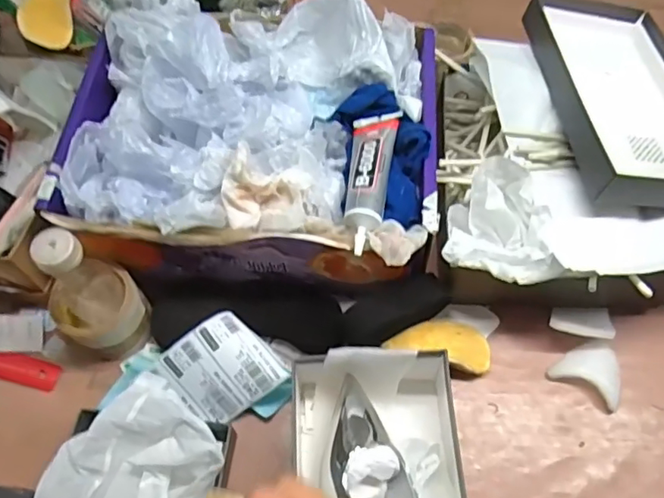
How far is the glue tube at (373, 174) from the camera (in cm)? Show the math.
Endpoints: (382, 114), (355, 255)
True size ≈ 14.8 cm
Size in pixels = √((382 - 355)² + (255 - 114)²) = 144 px
Focal length ≈ 570 px
Distance = focal length × true size / size in pixels = 570 × 14.8 / 144 = 58.6 cm
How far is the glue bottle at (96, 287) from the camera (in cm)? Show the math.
Endpoints: (29, 251), (149, 335)
True size ≈ 15.0 cm
Size in pixels = √((149 - 29)² + (335 - 251)²) = 146 px
Distance = focal length × true size / size in pixels = 570 × 15.0 / 146 = 58.6 cm
